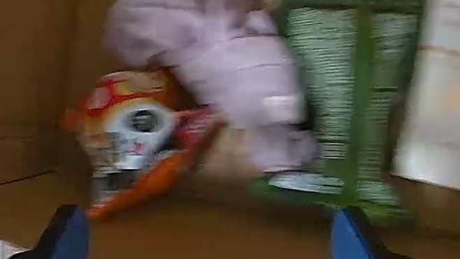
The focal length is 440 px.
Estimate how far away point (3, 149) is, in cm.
22.4
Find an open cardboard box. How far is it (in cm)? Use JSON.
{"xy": [3, 17], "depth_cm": 21.6}
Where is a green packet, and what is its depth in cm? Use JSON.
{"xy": [339, 80], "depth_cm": 17.9}
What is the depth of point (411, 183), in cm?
20.4
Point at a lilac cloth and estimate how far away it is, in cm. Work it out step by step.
Location: (220, 59)
Endpoints: (197, 102), (268, 15)
Span in pixels = √((268 − 197)² + (102 − 15)²) = 112 px
Physical span ≈ 5.5 cm
Distance = focal length × physical span ÷ span in pixels = 440 × 5.5 ÷ 112 = 21.6 cm
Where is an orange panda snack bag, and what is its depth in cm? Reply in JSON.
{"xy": [136, 136], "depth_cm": 19.6}
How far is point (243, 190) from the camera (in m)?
0.235
